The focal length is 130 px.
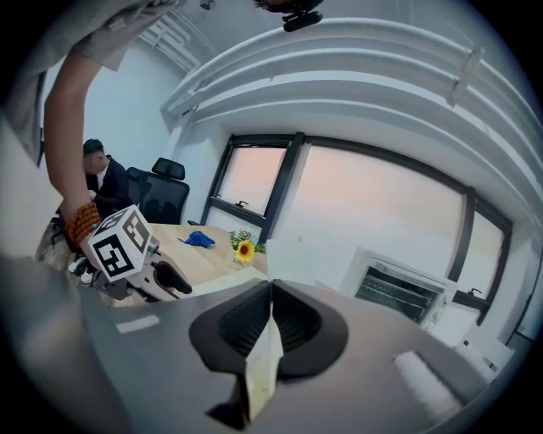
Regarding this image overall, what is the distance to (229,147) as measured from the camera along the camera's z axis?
142.2 centimetres

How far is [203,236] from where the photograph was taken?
60.2cm

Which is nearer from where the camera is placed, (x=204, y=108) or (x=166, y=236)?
(x=166, y=236)

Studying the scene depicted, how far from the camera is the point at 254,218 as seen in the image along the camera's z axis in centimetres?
119.9

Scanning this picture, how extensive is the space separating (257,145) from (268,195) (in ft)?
1.899

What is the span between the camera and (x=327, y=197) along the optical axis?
97.7cm

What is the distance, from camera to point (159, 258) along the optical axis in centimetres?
19.3

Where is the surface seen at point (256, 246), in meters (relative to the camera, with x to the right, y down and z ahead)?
(-0.063, 0.123, 0.523)

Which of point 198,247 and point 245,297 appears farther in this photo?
point 198,247

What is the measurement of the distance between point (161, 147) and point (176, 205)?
118.7 centimetres

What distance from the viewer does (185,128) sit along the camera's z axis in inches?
56.21

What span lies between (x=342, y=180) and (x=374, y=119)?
0.498m

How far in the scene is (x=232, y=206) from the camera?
1340 mm

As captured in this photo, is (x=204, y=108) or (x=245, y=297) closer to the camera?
(x=245, y=297)

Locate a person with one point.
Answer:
(104, 183)

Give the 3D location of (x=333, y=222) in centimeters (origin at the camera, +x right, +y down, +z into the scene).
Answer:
(48.5, 4.4, 94.0)

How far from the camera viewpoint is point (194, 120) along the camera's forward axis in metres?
1.475

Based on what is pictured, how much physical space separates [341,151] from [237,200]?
3.753 ft
